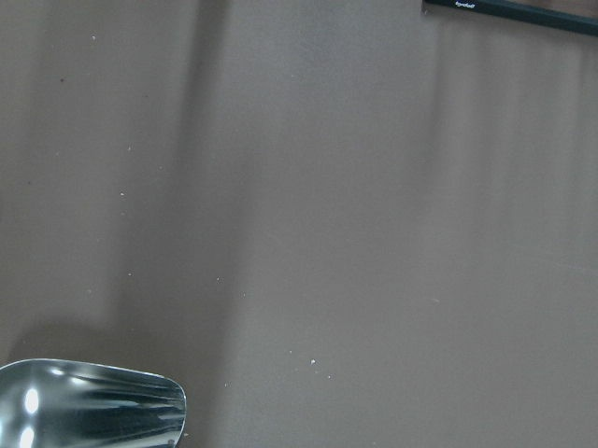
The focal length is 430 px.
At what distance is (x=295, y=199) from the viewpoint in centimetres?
34.9

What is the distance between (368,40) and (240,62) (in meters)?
0.11

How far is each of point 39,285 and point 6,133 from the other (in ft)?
0.41

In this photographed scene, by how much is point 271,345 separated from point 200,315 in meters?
0.06

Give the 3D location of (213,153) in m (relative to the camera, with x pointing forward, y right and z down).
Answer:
(0.349, -0.070, -0.056)

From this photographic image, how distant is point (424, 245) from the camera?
35.0cm

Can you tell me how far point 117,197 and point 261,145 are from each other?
123mm

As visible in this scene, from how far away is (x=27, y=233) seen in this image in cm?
34.3

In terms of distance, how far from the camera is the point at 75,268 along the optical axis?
0.34 meters

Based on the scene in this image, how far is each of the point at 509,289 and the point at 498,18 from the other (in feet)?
0.74

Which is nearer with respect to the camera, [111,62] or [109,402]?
[109,402]

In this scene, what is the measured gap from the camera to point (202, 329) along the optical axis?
0.34m

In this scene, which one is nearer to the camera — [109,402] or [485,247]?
[109,402]

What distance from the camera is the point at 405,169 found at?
1.156 ft

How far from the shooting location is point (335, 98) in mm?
353

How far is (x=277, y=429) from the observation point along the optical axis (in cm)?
34.1

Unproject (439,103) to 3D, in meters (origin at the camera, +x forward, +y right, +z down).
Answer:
(0.355, 0.115, -0.098)

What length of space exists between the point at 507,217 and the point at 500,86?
109 mm

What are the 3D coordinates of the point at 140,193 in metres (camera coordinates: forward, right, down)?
(0.347, -0.128, -0.023)

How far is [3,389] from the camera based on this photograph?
0.30 metres
